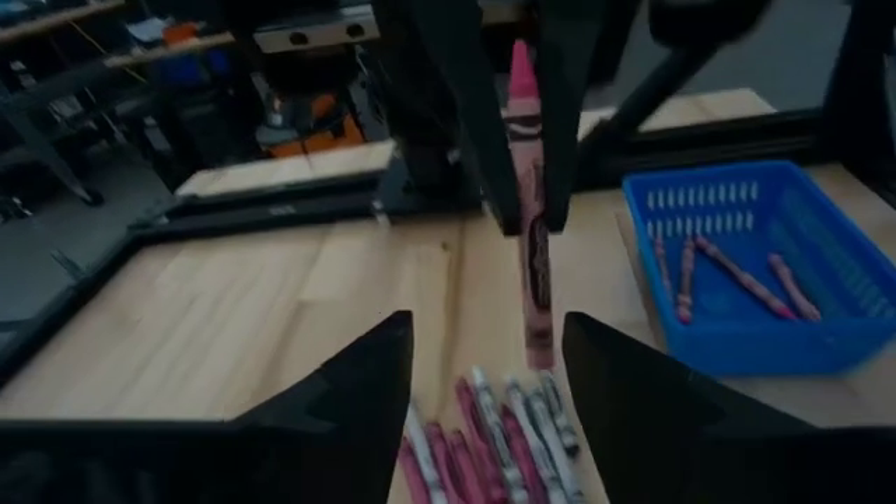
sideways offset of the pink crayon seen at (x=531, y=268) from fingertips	1.2cm to the right
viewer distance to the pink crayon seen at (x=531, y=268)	12.4cm
